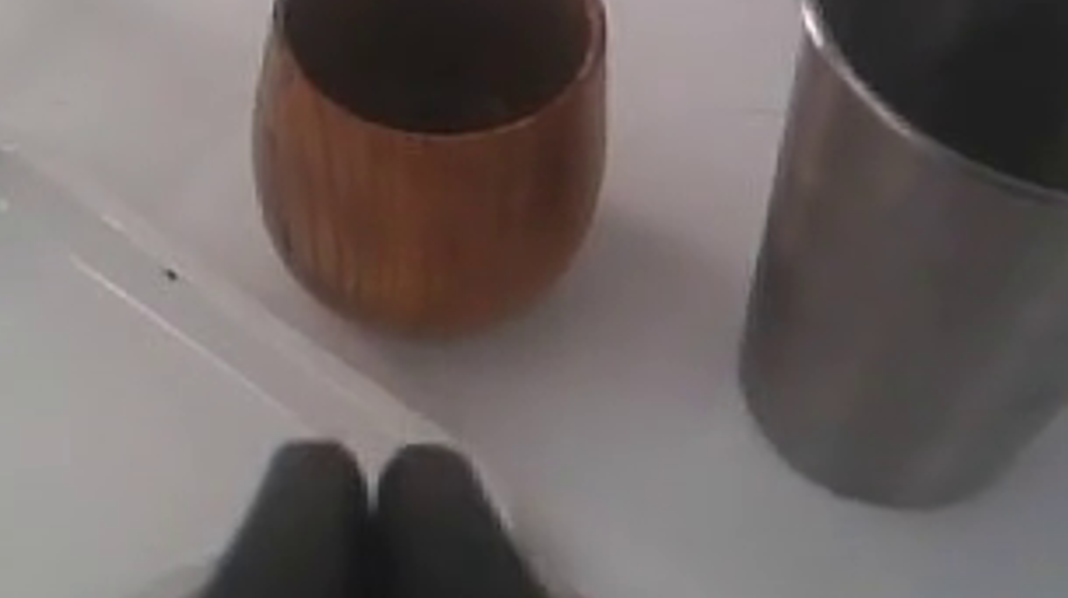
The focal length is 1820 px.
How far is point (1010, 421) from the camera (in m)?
0.34
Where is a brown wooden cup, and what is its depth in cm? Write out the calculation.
Location: (432, 92)
Opposite edges: (257, 120), (604, 120)
Apparent size = 604 - 257 = 347 px
Physical size: about 6.8 cm
Distance from the camera = focal length * physical size / apparent size = 1820 * 6.8 / 347 = 35.7 cm
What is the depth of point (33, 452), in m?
0.37
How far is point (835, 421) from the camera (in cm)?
35.2
